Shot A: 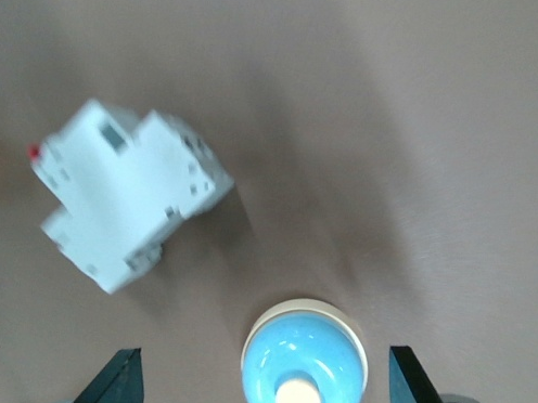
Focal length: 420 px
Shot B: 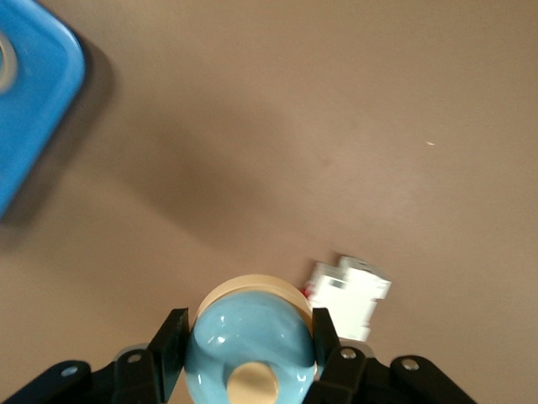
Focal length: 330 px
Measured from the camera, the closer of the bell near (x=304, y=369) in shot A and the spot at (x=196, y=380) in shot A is the bell near (x=304, y=369) in shot A.
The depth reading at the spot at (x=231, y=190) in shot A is 21.8cm.
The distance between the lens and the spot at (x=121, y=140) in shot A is 18.9cm.
